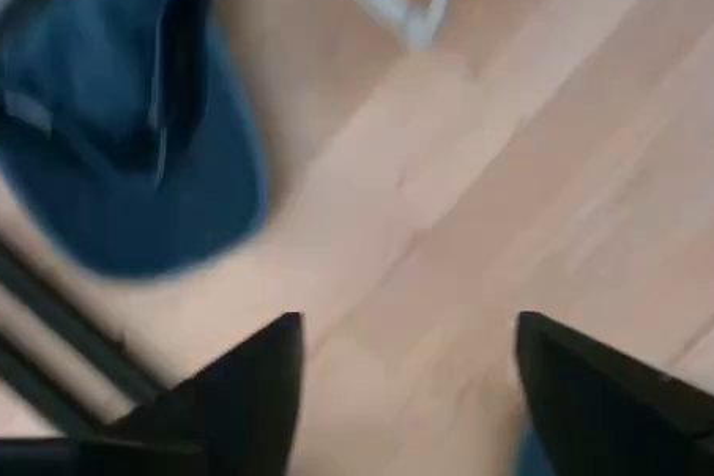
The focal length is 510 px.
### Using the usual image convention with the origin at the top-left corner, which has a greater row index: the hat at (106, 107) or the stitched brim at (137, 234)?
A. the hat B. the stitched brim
B.

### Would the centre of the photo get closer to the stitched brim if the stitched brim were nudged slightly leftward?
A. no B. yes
A.

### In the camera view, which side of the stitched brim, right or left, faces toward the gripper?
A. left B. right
B.

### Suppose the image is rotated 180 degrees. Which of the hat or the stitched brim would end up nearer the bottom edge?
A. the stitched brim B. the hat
B.

